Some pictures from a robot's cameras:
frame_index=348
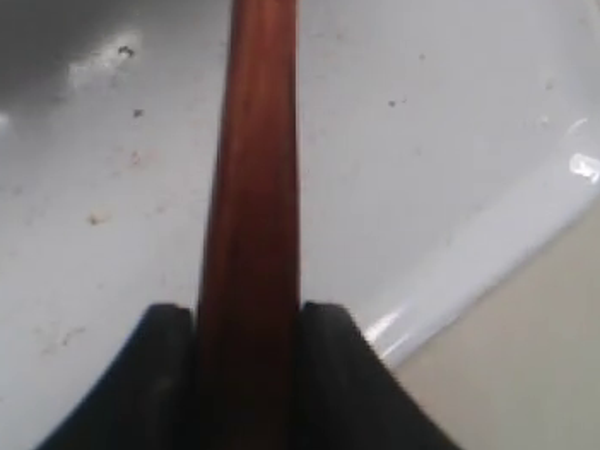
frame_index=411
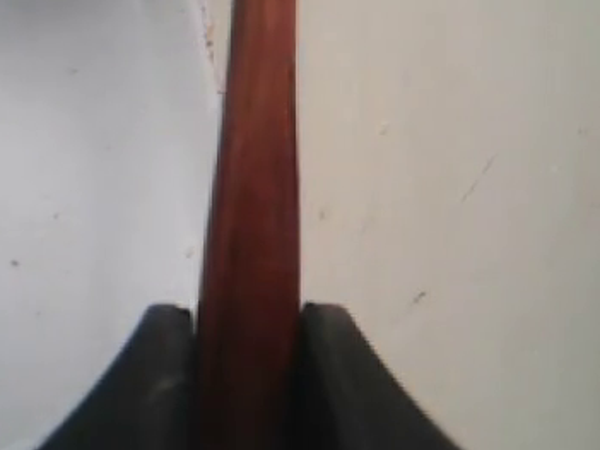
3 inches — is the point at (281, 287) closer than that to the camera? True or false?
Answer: false
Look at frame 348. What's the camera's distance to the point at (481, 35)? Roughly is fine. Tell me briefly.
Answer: Maybe 10 inches.
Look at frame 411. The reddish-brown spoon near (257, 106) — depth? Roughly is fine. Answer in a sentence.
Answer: The camera is 4 inches from the reddish-brown spoon near (257, 106).
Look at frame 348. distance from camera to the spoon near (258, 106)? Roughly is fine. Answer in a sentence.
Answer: That's 4 inches.
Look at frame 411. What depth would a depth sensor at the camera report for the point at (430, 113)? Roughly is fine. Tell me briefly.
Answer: About 13 inches.
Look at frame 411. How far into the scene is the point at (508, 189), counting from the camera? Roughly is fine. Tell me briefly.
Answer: 15 inches or so.
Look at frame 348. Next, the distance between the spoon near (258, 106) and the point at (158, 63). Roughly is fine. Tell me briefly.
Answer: Close to 4 inches.
